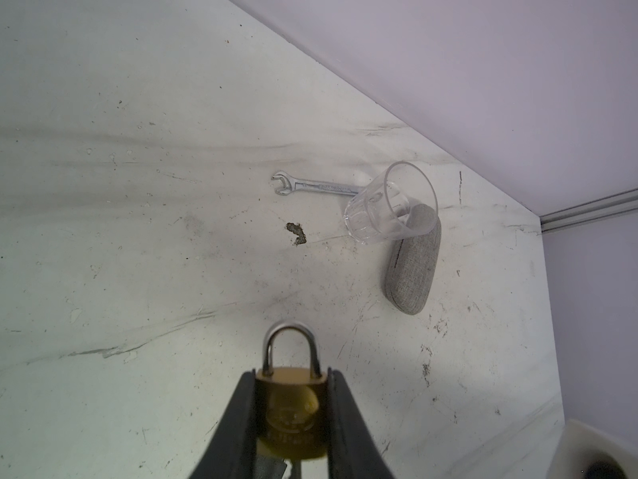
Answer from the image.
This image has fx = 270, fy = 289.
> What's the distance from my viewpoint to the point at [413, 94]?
18.8 in or so.
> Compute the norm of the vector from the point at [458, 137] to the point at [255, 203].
My estimate is 16.9 in.
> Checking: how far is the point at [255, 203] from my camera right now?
12.4 in, roughly.
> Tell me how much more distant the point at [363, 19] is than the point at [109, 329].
About 6.8 in further away.
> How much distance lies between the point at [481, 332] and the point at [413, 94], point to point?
15.3 in
